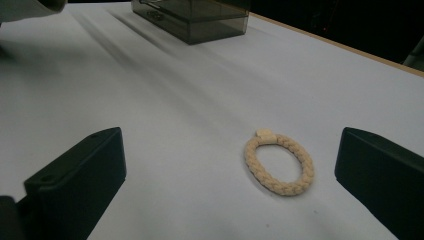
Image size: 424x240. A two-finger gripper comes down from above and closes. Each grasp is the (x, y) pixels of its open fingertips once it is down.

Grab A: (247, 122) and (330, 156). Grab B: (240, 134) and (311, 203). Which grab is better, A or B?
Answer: B

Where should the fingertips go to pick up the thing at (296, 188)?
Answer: [[232, 143], [327, 183]]

